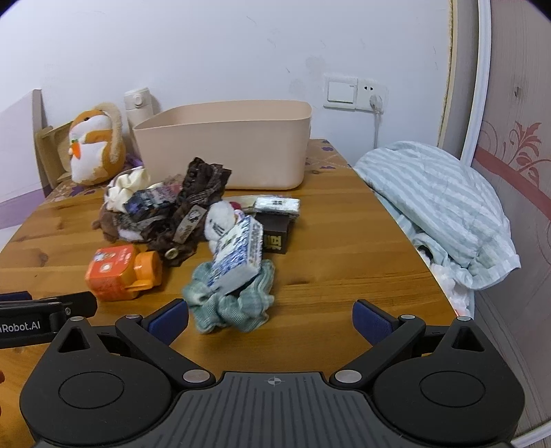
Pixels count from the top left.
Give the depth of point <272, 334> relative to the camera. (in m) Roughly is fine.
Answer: 0.22
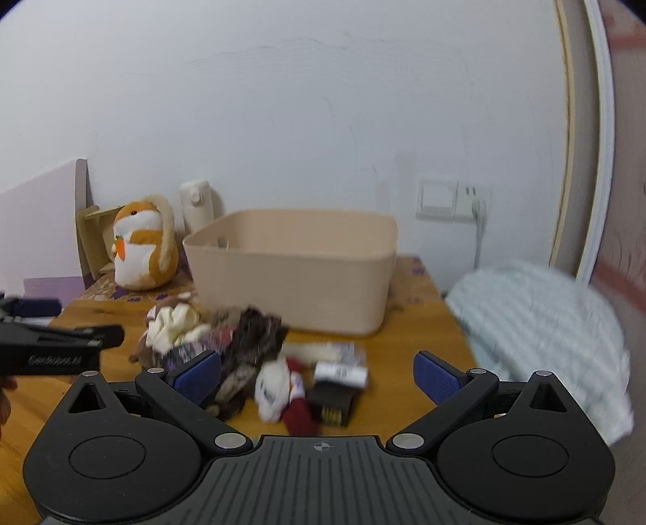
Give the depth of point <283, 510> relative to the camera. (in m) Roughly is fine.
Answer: 0.04
